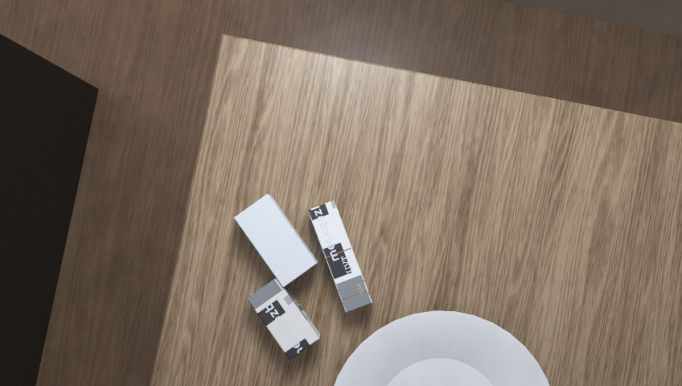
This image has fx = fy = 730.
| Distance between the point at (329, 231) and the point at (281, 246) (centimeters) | 4.5 centimetres |
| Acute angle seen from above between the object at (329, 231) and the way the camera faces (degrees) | 21 deg |
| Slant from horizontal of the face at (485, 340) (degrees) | 12 deg |
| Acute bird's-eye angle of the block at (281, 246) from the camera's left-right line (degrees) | 54 deg |
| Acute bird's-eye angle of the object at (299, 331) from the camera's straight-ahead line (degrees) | 35 deg |
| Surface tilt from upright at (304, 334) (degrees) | 90 deg |
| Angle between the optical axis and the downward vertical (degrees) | 3 deg |
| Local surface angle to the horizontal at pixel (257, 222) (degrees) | 0 deg |
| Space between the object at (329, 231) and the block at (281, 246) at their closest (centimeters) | 0.8 centimetres |
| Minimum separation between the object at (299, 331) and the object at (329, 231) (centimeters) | 3.2 centimetres |
